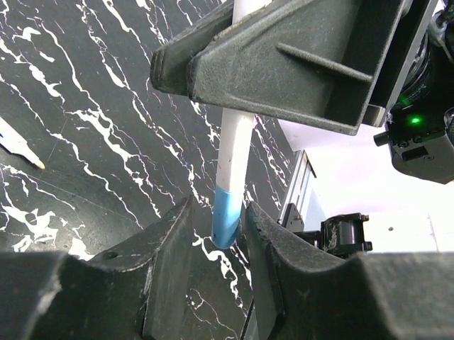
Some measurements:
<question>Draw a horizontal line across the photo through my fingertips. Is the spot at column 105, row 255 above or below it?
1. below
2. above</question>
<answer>1</answer>
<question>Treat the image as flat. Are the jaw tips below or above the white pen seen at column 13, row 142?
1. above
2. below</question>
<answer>2</answer>
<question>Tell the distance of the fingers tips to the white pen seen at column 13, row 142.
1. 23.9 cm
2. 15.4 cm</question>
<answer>2</answer>
